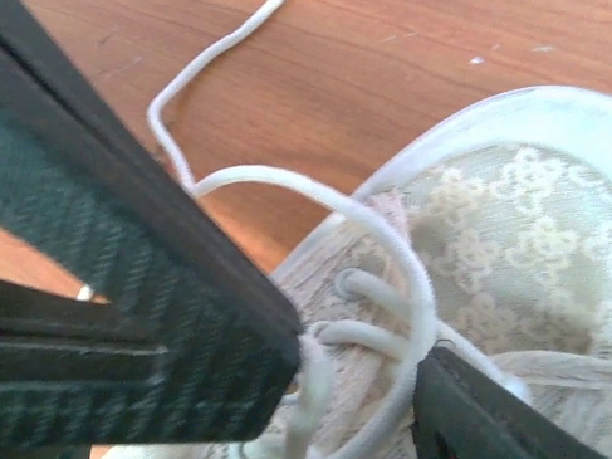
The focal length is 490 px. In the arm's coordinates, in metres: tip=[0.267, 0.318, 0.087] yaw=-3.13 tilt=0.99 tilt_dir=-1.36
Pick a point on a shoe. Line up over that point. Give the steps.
Shoe: at (507, 226)
Where the gripper would land: (252, 376)
Offset right in the picture ≈ 0.057 m
Offset up in the picture ≈ 0.038 m
Picture right, in the arm's axes = (cos(yaw), sin(yaw)) = (cos(-3.13), sin(-3.13)) = (-1.000, -0.012)
Picture up, in the arm's axes = (-sin(yaw), cos(yaw)) = (0.012, -1.000)
Move = offset right × picture right + offset up × picture up = 0.057 × (-1.000, -0.012) + 0.038 × (0.012, -1.000) = (-0.057, -0.039) m
Goal = tip + move = (0.267, 0.318) + (-0.057, -0.039) = (0.210, 0.279) m
Distance to move = √((-0.057)² + (-0.039)²) = 0.069 m
Lined up already (within 0.02 m)? 0.069 ≥ 0.02, so no
